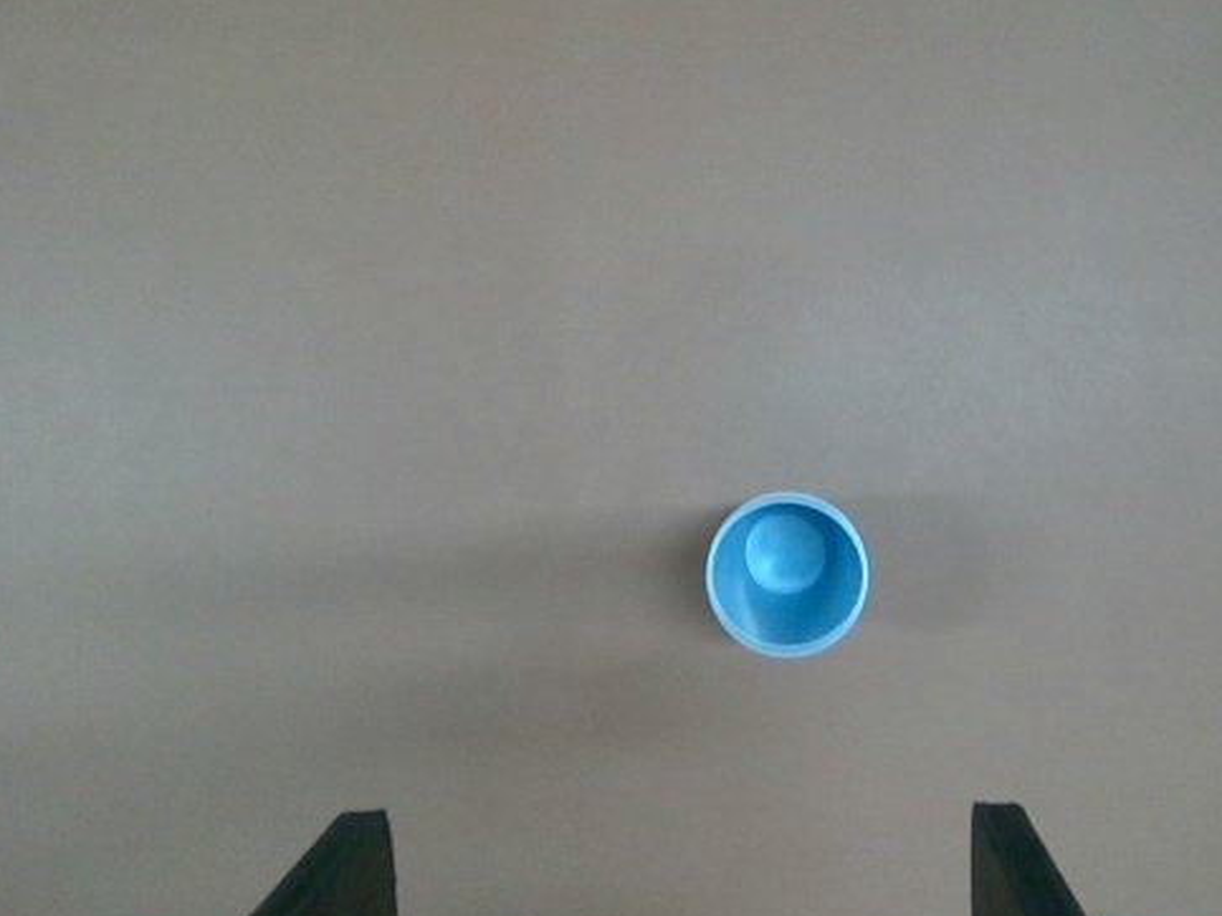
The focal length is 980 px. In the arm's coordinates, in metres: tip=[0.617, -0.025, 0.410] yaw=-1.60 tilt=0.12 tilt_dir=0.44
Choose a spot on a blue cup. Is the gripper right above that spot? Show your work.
Blue cup: pixel (788, 565)
Where the gripper would land: (762, 564)
Offset right in the picture: about 0.015 m
Offset up in the picture: about -0.001 m
Picture right, in the arm's axes = (cos(yaw), sin(yaw)) = (cos(-1.60), sin(-1.60)) = (-0.029, -1.000)
Picture up, in the arm's axes = (-sin(yaw), cos(yaw)) = (1.000, -0.029)
Move = offset right * picture right + offset up * picture up = 0.015 * (-0.029, -1.000) + (-0.001) * (1.000, -0.029) = (-0.001, -0.015) m
Goal = tip + move = (0.617, -0.025) + (-0.001, -0.015) = (0.616, -0.040) m
Length of the move = sqrt((-0.001)^2 + (-0.015)^2) = 0.015 m
Lined up (within 0.02 m)? 0.015 < 0.02, so yes
